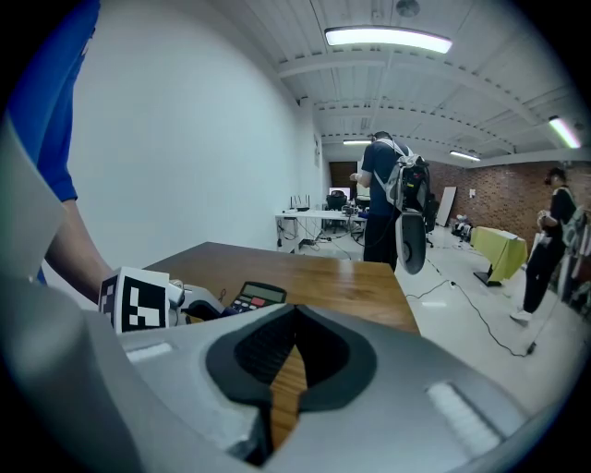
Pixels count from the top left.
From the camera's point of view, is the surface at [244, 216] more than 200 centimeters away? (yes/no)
No

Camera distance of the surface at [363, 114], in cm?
233.7 centimeters

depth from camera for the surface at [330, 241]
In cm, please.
293.9 centimeters

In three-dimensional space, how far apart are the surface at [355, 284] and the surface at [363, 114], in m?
3.704 meters

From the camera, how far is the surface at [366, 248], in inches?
45.4 inches

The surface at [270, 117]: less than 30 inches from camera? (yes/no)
No

